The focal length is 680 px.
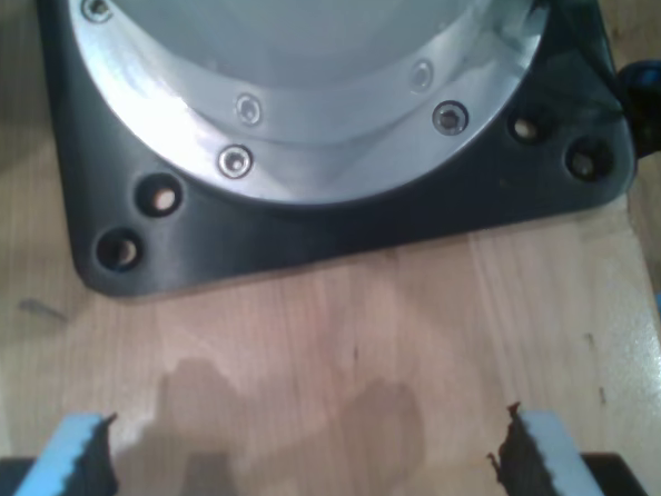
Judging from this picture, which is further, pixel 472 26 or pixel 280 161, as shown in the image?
pixel 280 161

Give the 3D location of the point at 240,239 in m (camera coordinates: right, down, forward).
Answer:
(-0.023, -0.002, 0.176)

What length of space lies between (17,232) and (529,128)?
135 millimetres

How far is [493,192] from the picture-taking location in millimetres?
176

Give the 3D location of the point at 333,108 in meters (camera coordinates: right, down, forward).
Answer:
(0.000, -0.024, 0.114)

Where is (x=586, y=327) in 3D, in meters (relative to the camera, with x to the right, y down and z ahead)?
(0.065, 0.020, 0.175)

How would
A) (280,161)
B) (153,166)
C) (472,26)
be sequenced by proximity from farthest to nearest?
(153,166) > (280,161) > (472,26)

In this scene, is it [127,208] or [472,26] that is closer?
[472,26]

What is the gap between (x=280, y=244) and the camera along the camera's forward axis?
0.18m

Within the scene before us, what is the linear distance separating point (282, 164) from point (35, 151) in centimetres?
7.6

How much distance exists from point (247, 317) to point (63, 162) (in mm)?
63

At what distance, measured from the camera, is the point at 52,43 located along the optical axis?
182 millimetres

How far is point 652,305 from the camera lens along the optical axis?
175 millimetres

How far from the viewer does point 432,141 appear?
0.508ft

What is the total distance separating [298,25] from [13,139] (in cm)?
13.1

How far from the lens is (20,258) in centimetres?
18.2

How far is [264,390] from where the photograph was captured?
0.576 feet

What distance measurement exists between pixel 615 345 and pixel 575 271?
0.068 feet

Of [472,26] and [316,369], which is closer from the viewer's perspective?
[472,26]

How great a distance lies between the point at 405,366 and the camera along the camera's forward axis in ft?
0.57

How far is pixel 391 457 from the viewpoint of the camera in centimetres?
17.3

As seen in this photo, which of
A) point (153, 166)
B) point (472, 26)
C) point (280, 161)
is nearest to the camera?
point (472, 26)

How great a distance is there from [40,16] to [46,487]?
0.13 m
